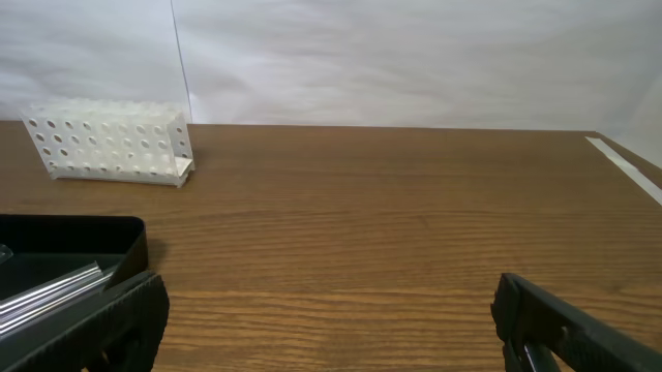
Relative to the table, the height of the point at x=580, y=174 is 0.0 centimeters.
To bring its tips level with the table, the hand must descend 17.2 centimeters.
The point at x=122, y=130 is 7.3 centimeters above the table.
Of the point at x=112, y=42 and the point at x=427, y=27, the point at x=427, y=27 is higher.
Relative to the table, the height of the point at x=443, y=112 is 3.2 centimeters.
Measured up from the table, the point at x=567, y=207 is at 0.0 centimeters.
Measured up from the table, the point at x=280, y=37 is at 15.4 centimeters.
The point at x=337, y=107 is 3.8 centimeters above the table.
